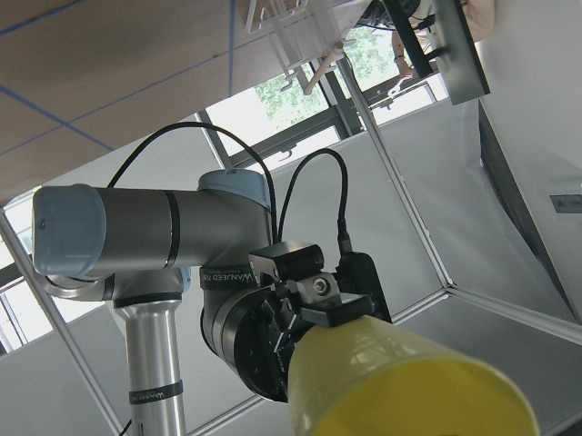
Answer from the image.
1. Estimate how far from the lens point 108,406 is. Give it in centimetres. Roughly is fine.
128 cm
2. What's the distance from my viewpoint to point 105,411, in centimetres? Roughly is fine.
127 cm
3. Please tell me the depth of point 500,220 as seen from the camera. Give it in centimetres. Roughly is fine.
304 cm
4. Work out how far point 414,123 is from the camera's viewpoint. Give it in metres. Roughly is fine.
2.84 m
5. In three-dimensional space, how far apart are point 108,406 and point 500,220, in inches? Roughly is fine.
109 in
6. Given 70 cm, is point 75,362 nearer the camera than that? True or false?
false
